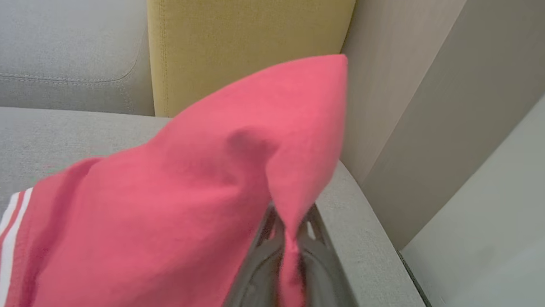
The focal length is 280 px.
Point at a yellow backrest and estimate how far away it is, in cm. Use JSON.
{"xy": [246, 13], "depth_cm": 37.7}
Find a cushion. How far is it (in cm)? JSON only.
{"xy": [40, 41], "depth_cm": 46.3}
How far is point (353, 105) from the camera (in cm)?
46.4
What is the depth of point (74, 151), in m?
0.28
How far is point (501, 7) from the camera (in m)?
0.28
